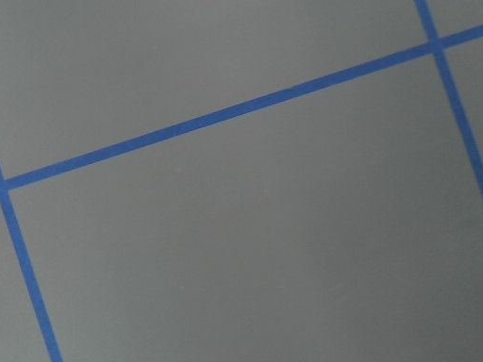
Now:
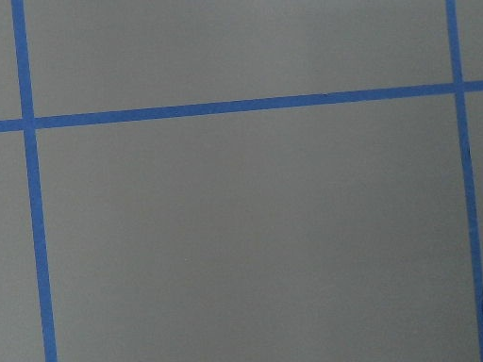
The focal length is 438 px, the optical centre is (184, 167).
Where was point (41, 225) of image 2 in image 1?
[33, 283]
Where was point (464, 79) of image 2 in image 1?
[440, 35]
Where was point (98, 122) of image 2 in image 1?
[66, 169]
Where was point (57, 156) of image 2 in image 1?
[34, 213]
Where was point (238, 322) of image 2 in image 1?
[250, 341]
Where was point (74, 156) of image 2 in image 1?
[51, 209]
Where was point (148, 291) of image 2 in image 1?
[152, 327]
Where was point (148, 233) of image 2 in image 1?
[139, 269]
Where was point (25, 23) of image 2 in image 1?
out of view
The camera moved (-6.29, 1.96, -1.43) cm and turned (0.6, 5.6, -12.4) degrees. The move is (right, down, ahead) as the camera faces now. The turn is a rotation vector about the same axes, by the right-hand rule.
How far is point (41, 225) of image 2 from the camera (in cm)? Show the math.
In image 1: (33, 283)
Lens distortion: small
With the camera's turn undone = (33, 283) rotated by (-0.6, -5.6, 12.4) degrees = (-40, 251)
Disparity in x = -40 − 41 = -81 px
Pixels from centre = -40 − 184 = -224 px
Depth = (focal length × move right − pixels from centre × move ahead) / disparity = (438 × (-6.29) − (-224) × (-1.43)) / (-81) = (-2755.02 − 320.32) / (-81) = -3075.34 / (-81) = 38.0 cm
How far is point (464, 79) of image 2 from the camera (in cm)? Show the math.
In image 1: (440, 35)
Lens distortion: small
With the camera's turn undone = (440, 35) rotated by (-0.6, -5.6, 12.4) degrees = (405, 97)
Disparity in x = 405 − 464 = -59 px
Pixels from centre = 405 − 184 = 221 px
Depth = (focal length × move right − pixels from centre × move ahead) / disparity = (438 × (-6.29) − 221 × (-1.43)) / (-59) = (-2755.02 − (-316.03)) / (-59) = -2438.99 / (-59) = 41.3 cm
